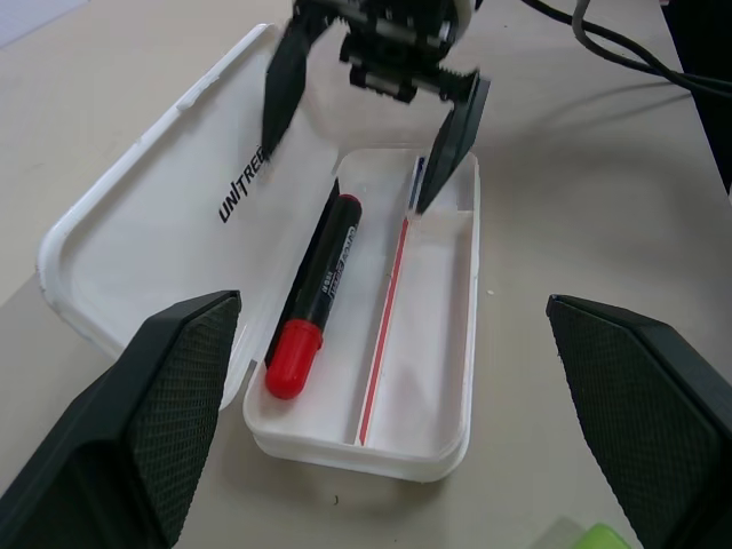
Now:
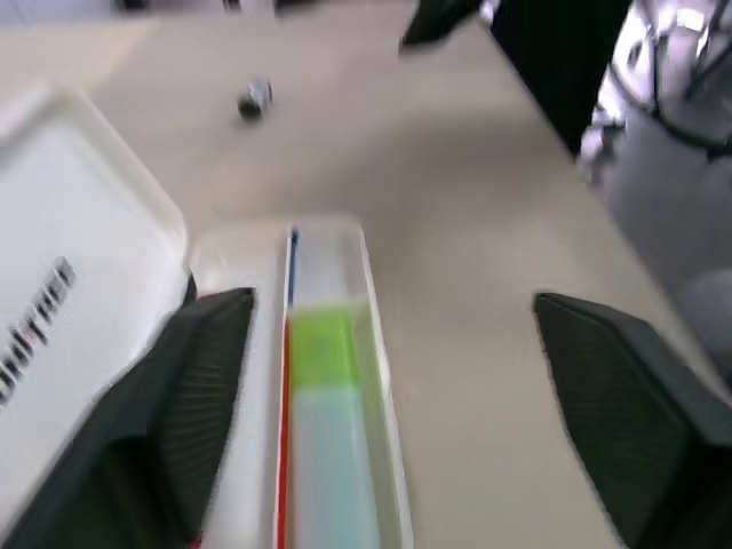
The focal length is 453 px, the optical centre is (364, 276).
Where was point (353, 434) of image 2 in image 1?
[441, 305]
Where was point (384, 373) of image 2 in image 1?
[475, 270]
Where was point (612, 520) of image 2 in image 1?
on the gripper
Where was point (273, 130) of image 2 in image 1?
hidden
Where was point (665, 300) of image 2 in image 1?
out of view
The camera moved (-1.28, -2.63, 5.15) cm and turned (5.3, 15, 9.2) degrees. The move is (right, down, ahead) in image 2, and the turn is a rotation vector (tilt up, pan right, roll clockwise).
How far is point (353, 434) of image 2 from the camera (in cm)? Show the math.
In image 1: (441, 305)
Lens distortion: small
Corrected for the turn = (441, 305) rotated by (-5.3, -15, -9.2) degrees = (329, 344)
Shift in y = 344 - 434 = -90 px
Pixels from centre = 344 - 276 = 68 px
Depth = (focal length * move down - pixels from centre * move ahead) / shift = (453 * (-2.63) - 68 * 5.15) / (-90) = (-1191.39 - 350.2) / (-90) = -1541.59 / (-90) = 17.1 cm
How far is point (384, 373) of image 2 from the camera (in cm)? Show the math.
In image 1: (475, 270)
Lens distortion: small
Corrected for the turn = (475, 270) rotated by (-5.3, -15, -9.2) degrees = (356, 304)
Shift in y = 304 - 373 = -69 px
Pixels from centre = 304 - 276 = 28 px
Depth = (focal length * move down - pixels from centre * move ahead) / shift = (453 * (-2.63) - 28 * 5.15) / (-69) = (-1191.39 - 144.2) / (-69) = -1335.59 / (-69) = 19.4 cm
